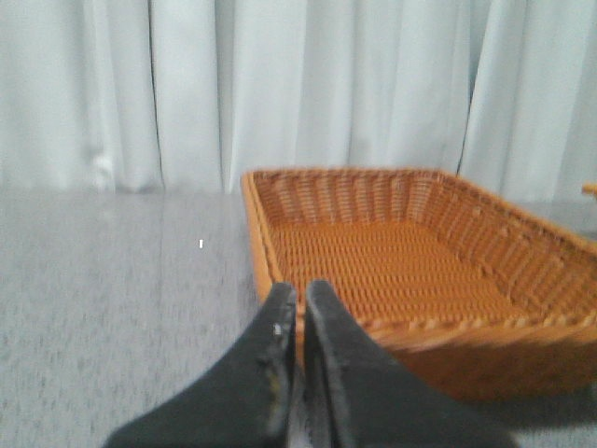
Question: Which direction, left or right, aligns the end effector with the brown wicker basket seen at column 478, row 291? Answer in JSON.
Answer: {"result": "right"}

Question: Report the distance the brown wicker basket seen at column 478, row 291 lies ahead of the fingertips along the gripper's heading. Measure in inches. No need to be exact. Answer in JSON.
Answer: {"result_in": 9}

